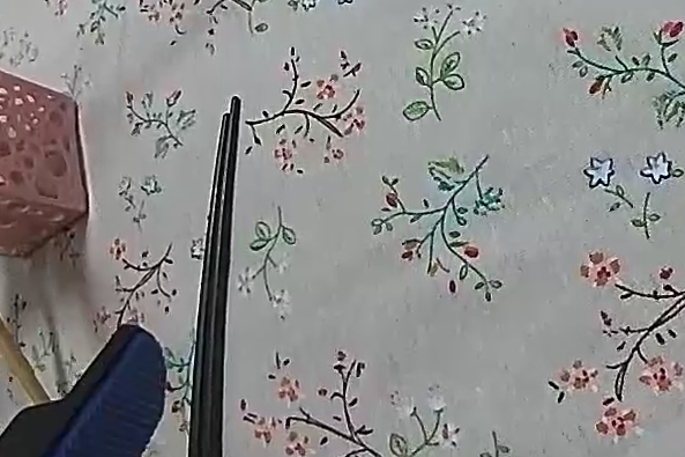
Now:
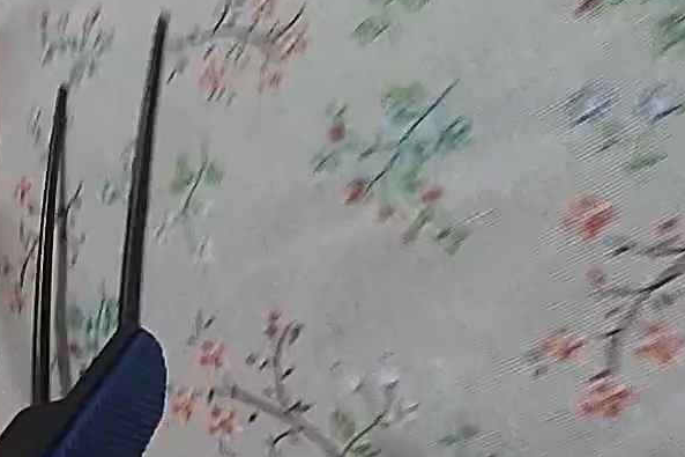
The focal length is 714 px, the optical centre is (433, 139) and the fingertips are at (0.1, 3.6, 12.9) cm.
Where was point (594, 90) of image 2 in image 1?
[604, 160]
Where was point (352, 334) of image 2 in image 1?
[407, 369]
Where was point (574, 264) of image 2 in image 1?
[589, 307]
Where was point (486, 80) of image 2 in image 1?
[515, 153]
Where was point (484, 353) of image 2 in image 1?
[515, 383]
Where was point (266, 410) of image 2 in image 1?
[335, 434]
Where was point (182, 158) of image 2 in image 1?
[260, 223]
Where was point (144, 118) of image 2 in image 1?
[224, 186]
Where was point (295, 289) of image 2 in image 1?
[358, 333]
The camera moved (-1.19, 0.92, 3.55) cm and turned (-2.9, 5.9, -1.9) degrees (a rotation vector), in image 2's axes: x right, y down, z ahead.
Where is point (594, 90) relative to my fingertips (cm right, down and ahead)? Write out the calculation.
In image 1: (604, 160)
Lens distortion: small
Corrected for the turn = (604, 160) rotated by (2.9, -5.9, 1.9) degrees = (528, 128)
Disparity in x = 528 − 594 = -66 px
Pixels from centre = 528 − 433 = 95 px
Depth = (focal length × move right − pixels from centre × move ahead) / disparity = (714 × (-1.19) − 95 × 3.55) / (-66) = (-849.66 − 337.25) / (-66) = -1186.91 / (-66) = 18.0 cm
Right of the camera = (x − centre x) × depth / focal length = (594 − 433) × 18.0 / 714 = 4.1 cm
Down from the camera = (y − centre y) × depth / focal length = (90 − 139) × 18.0 / 714 = -1.2 cm
From the fingertips = (right, down, depth) − fingertips = (4.1, -1.2, 18.0) − (0.1, 3.6, 12.9) = (4.0, -4.8, 5.1) cm
Between the fingers? no
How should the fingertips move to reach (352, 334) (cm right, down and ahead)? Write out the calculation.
In image 1: (407, 369)
Lens distortion: small
Corrected for the turn = (407, 369) rotated by (2.9, -5.9, 1.9) degrees = (327, 329)
Disparity in x = 327 − 352 = -25 px
Pixels from centre = 327 − 433 = -106 px
Depth = (focal length × move right − pixels from centre × move ahead) / disparity = (714 × (-1.19) − (-106) × 3.55) / (-25) = (-849.66 − (-376.3)) / (-25) = -473.36 / (-25) = 18.9 cm
Right of the camera ≈ -2.2 cm
Down from the camera ≈ 5.4 cm
From the fingertips = (right, down, depth) − fingertips = (-2.2, 5.4, 18.9) − (0.1, 3.6, 12.9) = (-2.3, 1.8, 6.0) cm
Between the fingers? no
